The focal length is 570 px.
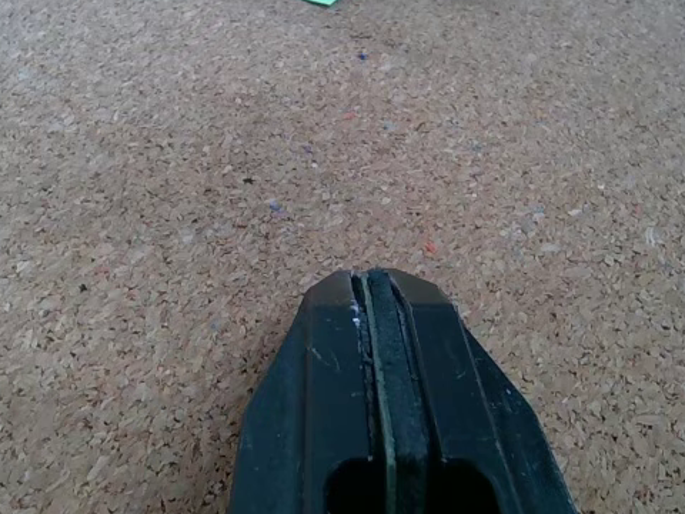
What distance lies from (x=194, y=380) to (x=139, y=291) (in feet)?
0.072

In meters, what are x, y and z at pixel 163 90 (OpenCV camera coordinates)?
(-0.046, -0.043, 0.141)

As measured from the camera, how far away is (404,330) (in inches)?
3.06

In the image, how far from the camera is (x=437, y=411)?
6.4cm

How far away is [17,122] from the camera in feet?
0.426

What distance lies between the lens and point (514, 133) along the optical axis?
0.143 meters

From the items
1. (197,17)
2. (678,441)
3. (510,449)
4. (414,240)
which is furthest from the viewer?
(197,17)

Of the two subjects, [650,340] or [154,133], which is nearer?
[650,340]

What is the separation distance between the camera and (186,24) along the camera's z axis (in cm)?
16.1

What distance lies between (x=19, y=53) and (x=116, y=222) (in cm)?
7.1

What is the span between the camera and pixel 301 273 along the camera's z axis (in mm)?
111

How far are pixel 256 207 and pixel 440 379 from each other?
0.216ft

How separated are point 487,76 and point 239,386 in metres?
0.112

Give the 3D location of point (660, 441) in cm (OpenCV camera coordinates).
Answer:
(5.3, 3.1, 9.6)

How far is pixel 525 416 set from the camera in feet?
0.221

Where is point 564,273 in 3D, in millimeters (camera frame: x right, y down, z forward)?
(45, 3, 117)

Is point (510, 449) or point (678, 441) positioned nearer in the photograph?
point (510, 449)

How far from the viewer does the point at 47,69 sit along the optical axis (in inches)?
5.63

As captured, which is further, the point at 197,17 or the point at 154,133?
the point at 197,17

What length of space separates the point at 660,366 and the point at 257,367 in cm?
7.4

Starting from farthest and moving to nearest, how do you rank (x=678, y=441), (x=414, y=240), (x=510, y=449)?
(x=414, y=240) > (x=678, y=441) > (x=510, y=449)

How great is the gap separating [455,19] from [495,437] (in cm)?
14.8

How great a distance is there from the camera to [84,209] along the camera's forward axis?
0.116 m
